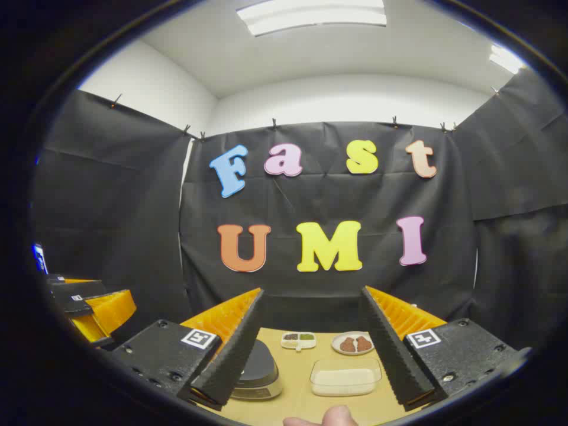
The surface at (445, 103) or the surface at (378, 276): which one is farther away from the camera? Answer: the surface at (445, 103)
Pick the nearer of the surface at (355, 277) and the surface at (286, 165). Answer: the surface at (355, 277)
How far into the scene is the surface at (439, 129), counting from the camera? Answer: approximately 0.948m
